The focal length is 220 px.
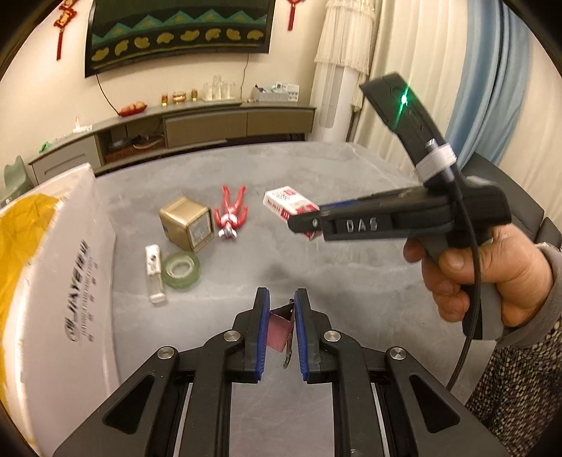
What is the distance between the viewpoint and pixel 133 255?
240 millimetres

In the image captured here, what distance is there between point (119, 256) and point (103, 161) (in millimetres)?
1359

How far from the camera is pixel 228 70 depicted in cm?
130.6

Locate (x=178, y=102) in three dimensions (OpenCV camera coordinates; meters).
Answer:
(-0.774, -1.025, 1.259)

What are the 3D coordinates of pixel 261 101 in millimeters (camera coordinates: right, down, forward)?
(-157, -1090, 1474)

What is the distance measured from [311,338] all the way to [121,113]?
5.659 ft

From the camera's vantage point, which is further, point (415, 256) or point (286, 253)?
point (286, 253)

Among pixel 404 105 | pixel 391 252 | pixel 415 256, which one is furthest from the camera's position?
pixel 391 252

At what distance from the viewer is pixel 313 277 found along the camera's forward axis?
25.1cm

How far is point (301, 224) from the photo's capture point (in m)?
0.190

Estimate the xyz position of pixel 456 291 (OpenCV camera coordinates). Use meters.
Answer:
(0.127, 0.038, 0.114)

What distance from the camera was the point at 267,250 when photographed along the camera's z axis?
0.274 meters

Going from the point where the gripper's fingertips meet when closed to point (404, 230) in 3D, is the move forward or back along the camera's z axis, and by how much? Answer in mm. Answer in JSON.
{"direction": "back", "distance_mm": 29}

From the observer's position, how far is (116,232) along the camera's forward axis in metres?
0.264

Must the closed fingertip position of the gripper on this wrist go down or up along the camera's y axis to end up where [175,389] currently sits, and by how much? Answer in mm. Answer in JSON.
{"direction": "down", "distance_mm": 17}

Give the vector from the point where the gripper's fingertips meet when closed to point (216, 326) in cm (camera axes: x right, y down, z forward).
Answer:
(-6.3, 5.1, 6.2)

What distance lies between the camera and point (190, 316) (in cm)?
19.5

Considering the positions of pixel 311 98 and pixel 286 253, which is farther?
pixel 311 98

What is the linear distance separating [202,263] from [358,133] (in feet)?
6.493

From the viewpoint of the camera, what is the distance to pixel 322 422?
13.3cm

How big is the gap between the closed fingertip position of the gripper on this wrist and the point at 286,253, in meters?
0.145

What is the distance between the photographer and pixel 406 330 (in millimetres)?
203

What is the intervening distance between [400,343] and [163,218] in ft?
1.028

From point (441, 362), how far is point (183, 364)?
0.874 feet

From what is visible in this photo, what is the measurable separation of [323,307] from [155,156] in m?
1.606

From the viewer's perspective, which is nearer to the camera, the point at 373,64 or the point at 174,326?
the point at 174,326

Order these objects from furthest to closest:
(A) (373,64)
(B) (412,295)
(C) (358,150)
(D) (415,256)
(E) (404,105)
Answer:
(A) (373,64), (C) (358,150), (B) (412,295), (D) (415,256), (E) (404,105)
